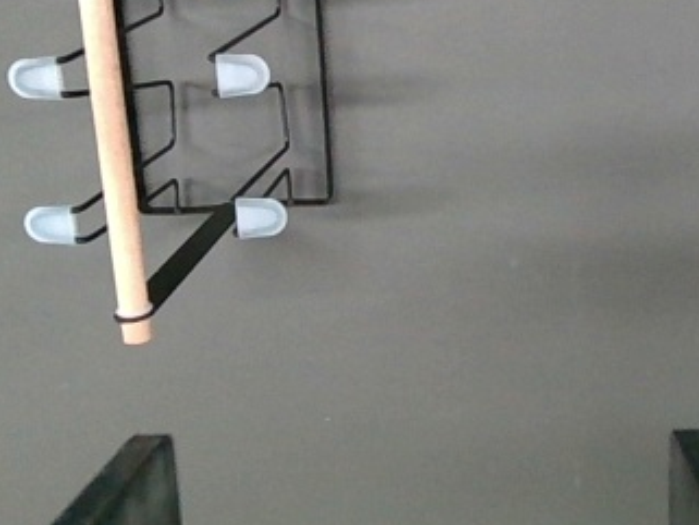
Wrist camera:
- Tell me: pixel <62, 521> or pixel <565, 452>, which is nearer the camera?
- pixel <62, 521>
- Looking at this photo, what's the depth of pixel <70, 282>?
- 63.8cm
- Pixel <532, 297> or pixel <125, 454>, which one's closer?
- pixel <125, 454>
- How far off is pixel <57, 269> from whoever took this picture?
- 63.6cm
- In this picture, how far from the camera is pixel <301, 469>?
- 66.7cm
